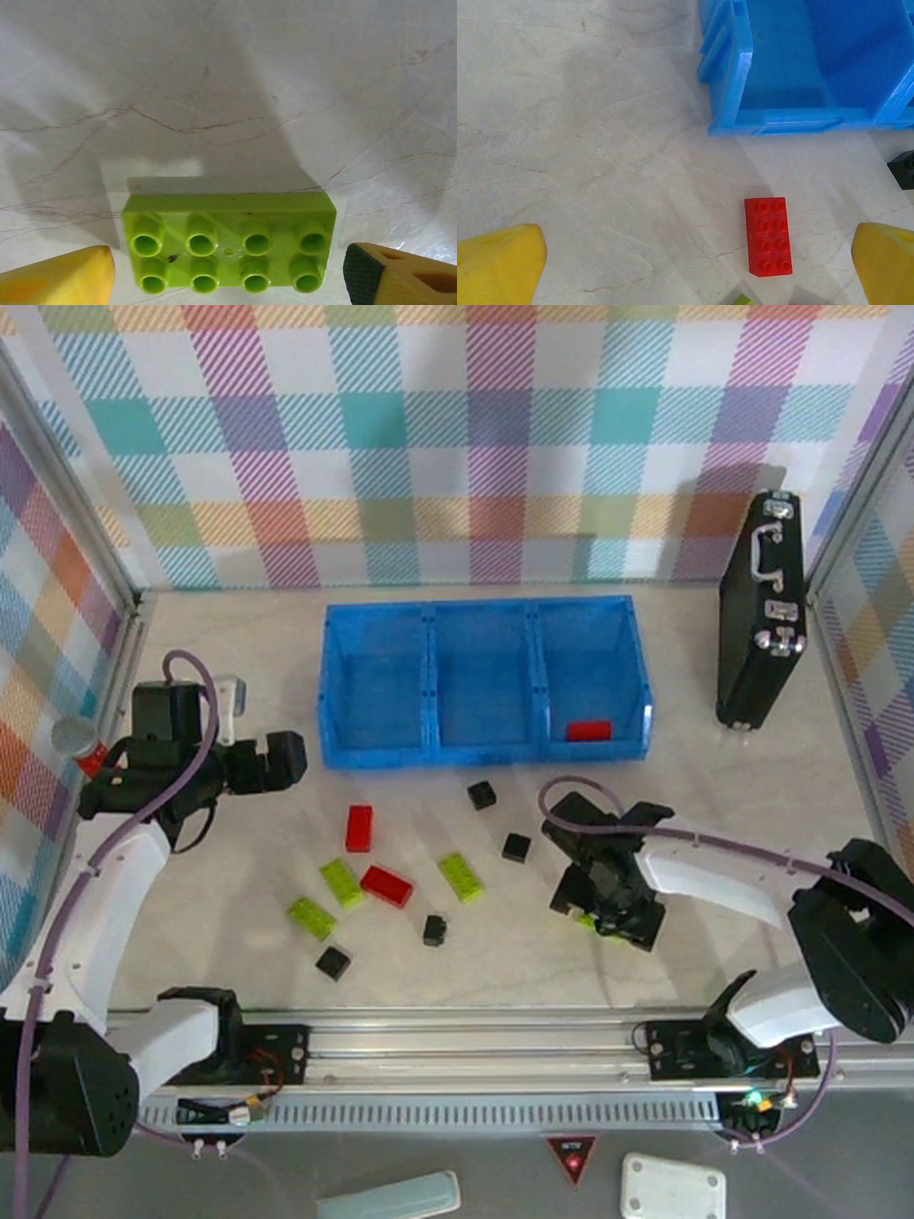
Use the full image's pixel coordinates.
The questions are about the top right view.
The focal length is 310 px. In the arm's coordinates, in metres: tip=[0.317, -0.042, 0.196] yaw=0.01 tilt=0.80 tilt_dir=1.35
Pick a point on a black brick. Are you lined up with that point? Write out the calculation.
Black brick: at (912, 169)
Where the gripper would land if it went straight down: (648, 231)
Gap right in the image: about 0.261 m
Gap up in the image: about 0.055 m
Image right, in the arm's axes = (cos(yaw), sin(yaw)) = (cos(0.01), sin(0.01)) = (1.000, 0.010)
Image up, in the arm's axes = (-sin(yaw), cos(yaw)) = (-0.010, 1.000)
Move = gap right * image right + gap up * image up = 0.261 * (1.000, 0.010) + 0.055 * (-0.010, 1.000) = (0.260, 0.058) m
Target = tip + move = (0.317, -0.042) + (0.260, 0.058) = (0.577, 0.016) m
Distance to move = sqrt(0.260^2 + 0.058^2) = 0.266 m
Lined up (within 0.02 m)? 0.266 >= 0.02, so no
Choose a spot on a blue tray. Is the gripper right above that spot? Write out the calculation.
Blue tray: at (786, 122)
Where the gripper would land if it went straight down: (648, 231)
Gap right in the image: about 0.104 m
Gap up in the image: about 0.084 m
Image right, in the arm's axes = (cos(yaw), sin(yaw)) = (cos(0.01), sin(0.01)) = (1.000, 0.010)
Image up, in the arm's axes = (-sin(yaw), cos(yaw)) = (-0.010, 1.000)
Move = gap right * image right + gap up * image up = 0.104 * (1.000, 0.010) + 0.084 * (-0.010, 1.000) = (0.103, 0.085) m
Target = tip + move = (0.317, -0.042) + (0.103, 0.085) = (0.420, 0.043) m
Distance to move = sqrt(0.103^2 + 0.085^2) = 0.134 m
Lined up (within 0.02 m)? 0.134 >= 0.02, so no
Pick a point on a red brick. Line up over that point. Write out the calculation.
Red brick: at (767, 237)
Where the gripper would land if it went straight down: (648, 231)
Gap right in the image: about 0.097 m
Gap up in the image: about -0.005 m
Image right, in the arm's axes = (cos(yaw), sin(yaw)) = (cos(0.01), sin(0.01)) = (1.000, 0.010)
Image up, in the arm's axes = (-sin(yaw), cos(yaw)) = (-0.010, 1.000)
Move = gap right * image right + gap up * image up = 0.097 * (1.000, 0.010) + (-0.005) * (-0.010, 1.000) = (0.097, -0.004) m
Target = tip + move = (0.317, -0.042) + (0.097, -0.004) = (0.414, -0.046) m
Distance to move = sqrt(0.097^2 + (-0.004)^2) = 0.097 m
Already lined up (within 0.02 m)? 0.097 >= 0.02, so no
